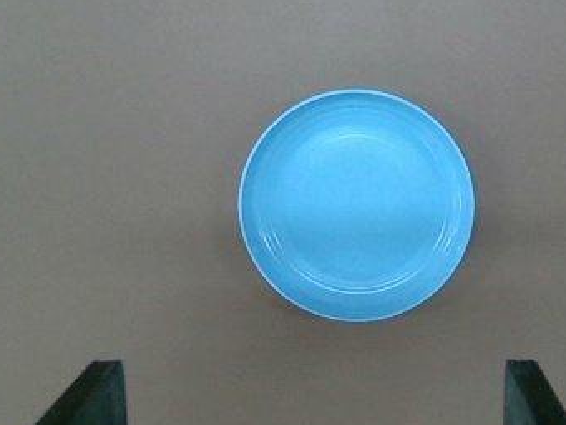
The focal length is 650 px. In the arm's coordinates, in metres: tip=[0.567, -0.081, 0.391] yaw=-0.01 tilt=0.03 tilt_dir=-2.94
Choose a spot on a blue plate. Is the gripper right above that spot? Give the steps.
Blue plate: at (357, 190)
Spot straight below the gripper: (358, 160)
Error right in the image ~ -0.002 m
Error up in the image ~ -0.025 m
Image right, in the arm's axes = (cos(yaw), sin(yaw)) = (cos(-0.01), sin(-0.01)) = (1.000, -0.010)
Image up, in the arm's axes = (-sin(yaw), cos(yaw)) = (0.010, 1.000)
Move = error right * image right + error up * image up = -0.002 * (1.000, -0.010) + (-0.025) * (0.010, 1.000) = (-0.002, -0.025) m
New position = tip + move = (0.567, -0.081) + (-0.002, -0.025) = (0.565, -0.106) m
Distance to move = sqrt((-0.002)**2 + (-0.025)**2) = 0.025 m
Lined up (within 0.02 m)? 0.025 >= 0.02, so no
